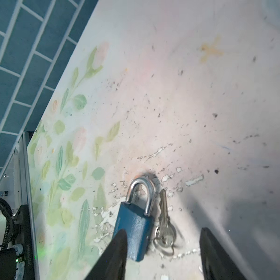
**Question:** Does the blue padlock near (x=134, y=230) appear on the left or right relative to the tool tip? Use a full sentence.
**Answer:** With respect to the fingers, the blue padlock near (x=134, y=230) is located on the left.

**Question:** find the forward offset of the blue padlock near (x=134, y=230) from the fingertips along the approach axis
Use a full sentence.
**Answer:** Moving straight along its axis, the tool tip reaches the level of the blue padlock near (x=134, y=230) after 2.9 centimeters.

